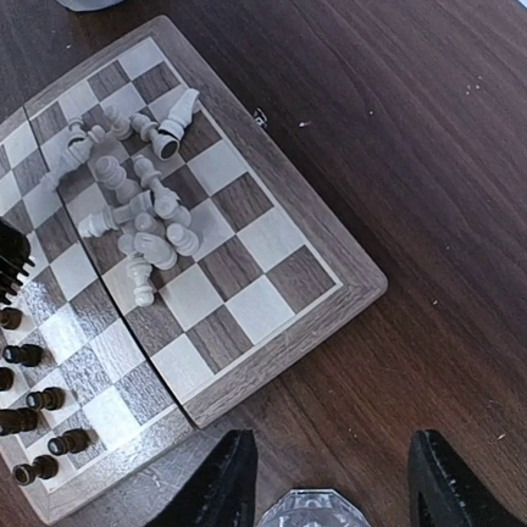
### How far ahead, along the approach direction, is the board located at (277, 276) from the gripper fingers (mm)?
About 150mm

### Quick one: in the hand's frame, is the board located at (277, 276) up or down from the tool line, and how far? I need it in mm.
35mm down

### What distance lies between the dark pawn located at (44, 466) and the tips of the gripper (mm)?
About 222mm

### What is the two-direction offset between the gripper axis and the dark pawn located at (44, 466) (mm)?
177mm to the left, then 123mm down

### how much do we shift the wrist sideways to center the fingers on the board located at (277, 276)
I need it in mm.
31mm to the left

